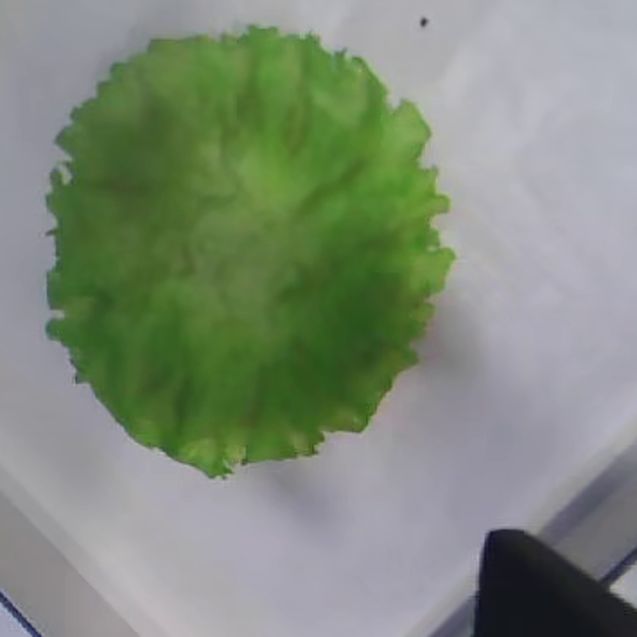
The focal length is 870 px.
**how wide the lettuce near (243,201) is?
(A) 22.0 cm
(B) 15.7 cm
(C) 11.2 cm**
(C)

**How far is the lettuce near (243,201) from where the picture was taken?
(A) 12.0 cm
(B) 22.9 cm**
(B)

